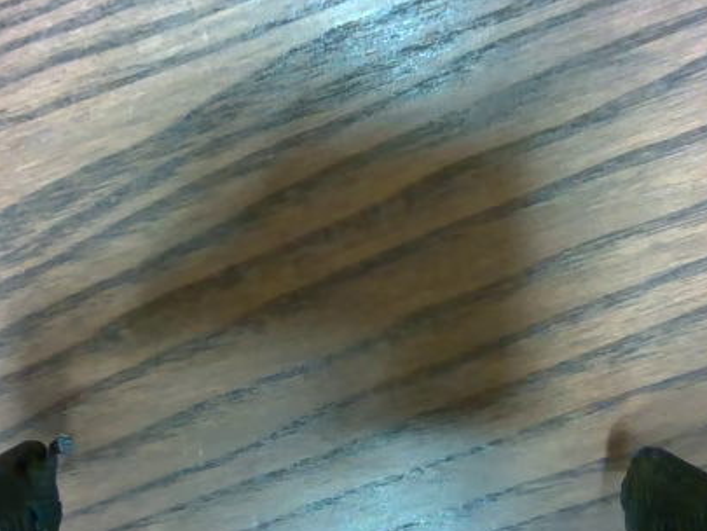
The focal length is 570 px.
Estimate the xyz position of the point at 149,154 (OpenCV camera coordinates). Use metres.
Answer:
(-0.035, -0.019, 0.096)

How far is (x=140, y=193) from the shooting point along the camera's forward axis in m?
0.10

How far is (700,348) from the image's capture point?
0.324ft

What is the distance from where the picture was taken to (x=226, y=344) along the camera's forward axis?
101mm

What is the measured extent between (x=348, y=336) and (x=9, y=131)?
0.07 meters

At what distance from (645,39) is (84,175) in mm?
95

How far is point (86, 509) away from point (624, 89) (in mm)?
122

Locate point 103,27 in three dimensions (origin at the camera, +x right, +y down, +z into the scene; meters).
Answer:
(-0.041, -0.039, 0.092)

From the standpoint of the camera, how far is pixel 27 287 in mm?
100

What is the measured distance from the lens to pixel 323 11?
91mm

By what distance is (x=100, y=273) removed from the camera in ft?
0.33

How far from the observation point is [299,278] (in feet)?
0.32

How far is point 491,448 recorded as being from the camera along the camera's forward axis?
0.10 m

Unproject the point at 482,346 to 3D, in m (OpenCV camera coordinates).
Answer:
(0.023, 0.014, 0.100)

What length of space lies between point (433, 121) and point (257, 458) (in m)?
0.07

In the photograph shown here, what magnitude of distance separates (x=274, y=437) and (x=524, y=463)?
46 mm

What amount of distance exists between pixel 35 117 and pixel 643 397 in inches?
4.57

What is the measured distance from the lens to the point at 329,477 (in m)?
0.10
